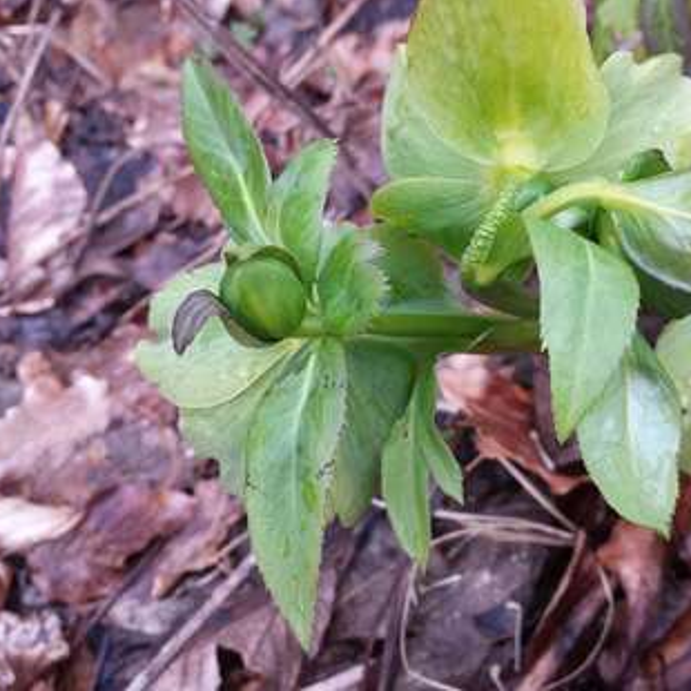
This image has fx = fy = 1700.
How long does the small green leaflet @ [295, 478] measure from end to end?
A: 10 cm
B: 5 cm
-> B
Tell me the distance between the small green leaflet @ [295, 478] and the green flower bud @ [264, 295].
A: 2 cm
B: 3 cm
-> B
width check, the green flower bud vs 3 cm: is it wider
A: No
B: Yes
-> A
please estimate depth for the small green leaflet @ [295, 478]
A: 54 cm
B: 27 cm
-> B
